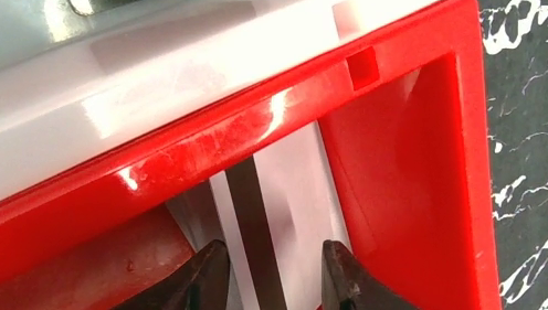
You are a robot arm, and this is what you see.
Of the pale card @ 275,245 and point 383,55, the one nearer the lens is point 383,55.
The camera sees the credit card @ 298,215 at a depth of 17.4 centimetres.
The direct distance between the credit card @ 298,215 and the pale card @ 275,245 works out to 1.4 centimetres.
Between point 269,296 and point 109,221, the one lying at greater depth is point 269,296.
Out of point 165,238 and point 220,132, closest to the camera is point 220,132.
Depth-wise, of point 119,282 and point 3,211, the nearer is point 3,211.
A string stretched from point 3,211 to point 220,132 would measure 3.5 centimetres.
